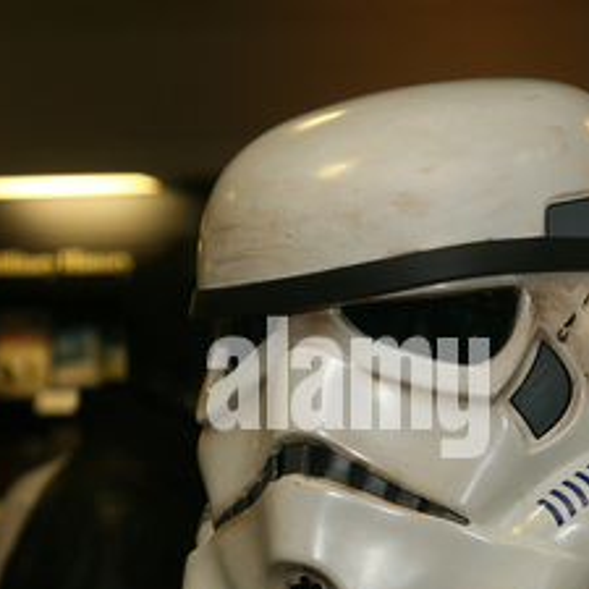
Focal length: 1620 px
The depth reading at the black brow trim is 83.5 centimetres.
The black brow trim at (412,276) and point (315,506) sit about 12.8 centimetres from each other.
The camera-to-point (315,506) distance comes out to 82.6 centimetres.
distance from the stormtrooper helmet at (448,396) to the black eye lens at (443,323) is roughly 4.1 centimetres
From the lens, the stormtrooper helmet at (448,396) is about 84.0 centimetres away.
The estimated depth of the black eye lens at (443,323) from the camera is 85.2 centimetres.
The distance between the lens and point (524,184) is 86.3 centimetres.
